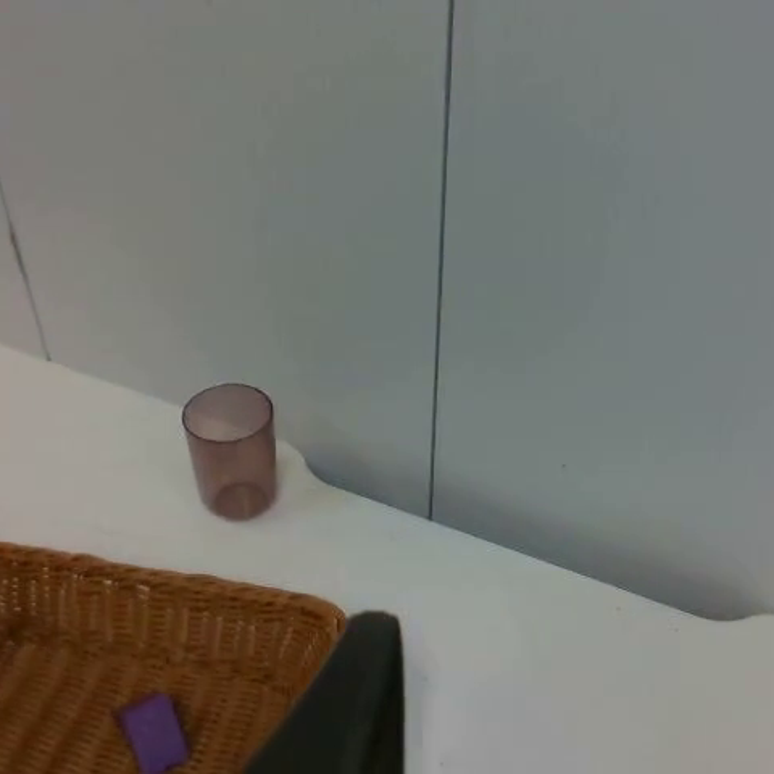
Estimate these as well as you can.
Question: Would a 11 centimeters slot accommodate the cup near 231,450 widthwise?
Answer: yes

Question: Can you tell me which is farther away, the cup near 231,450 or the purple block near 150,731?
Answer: the cup

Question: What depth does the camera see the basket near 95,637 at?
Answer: approx. 695 millimeters

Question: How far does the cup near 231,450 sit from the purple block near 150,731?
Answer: approx. 217 millimeters

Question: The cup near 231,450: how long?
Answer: approx. 111 millimeters

